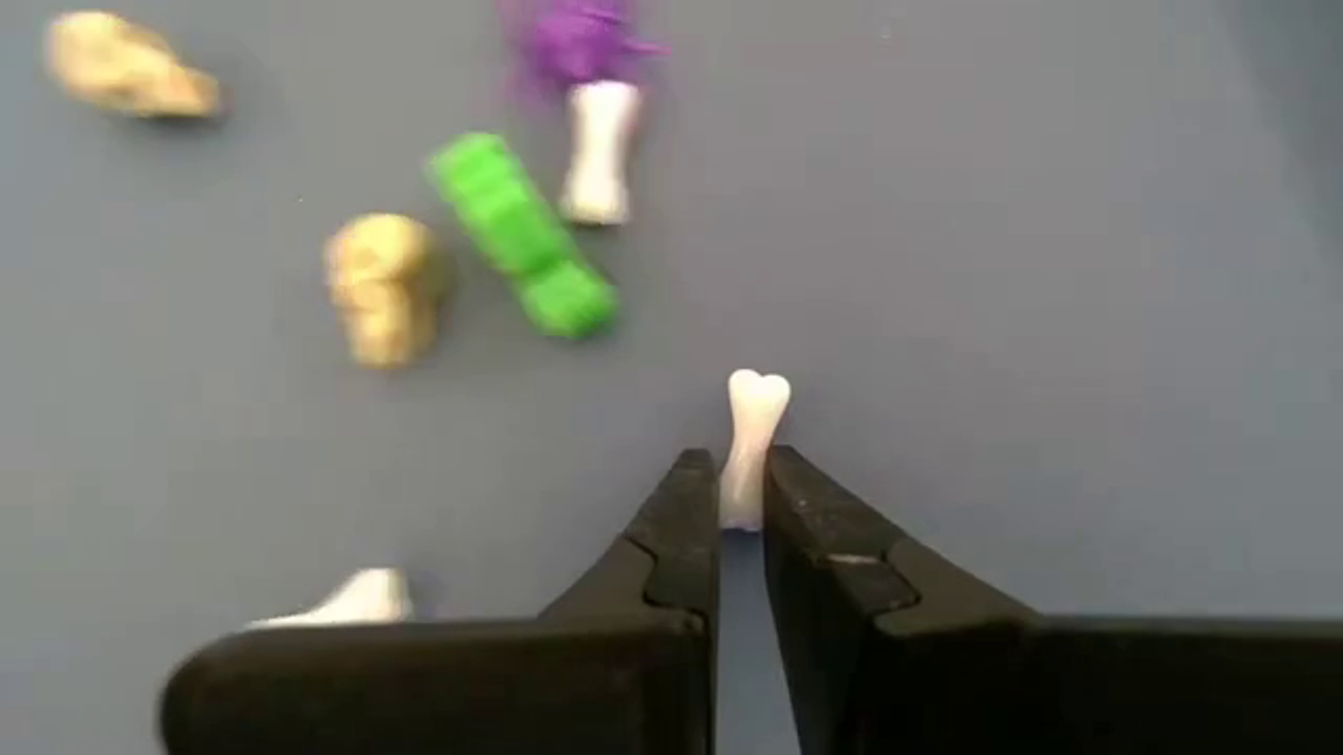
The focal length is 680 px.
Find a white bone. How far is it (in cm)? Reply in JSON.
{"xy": [758, 391], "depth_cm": 11.0}
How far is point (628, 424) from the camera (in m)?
0.113
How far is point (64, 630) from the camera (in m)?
0.112
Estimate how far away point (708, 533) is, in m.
0.075
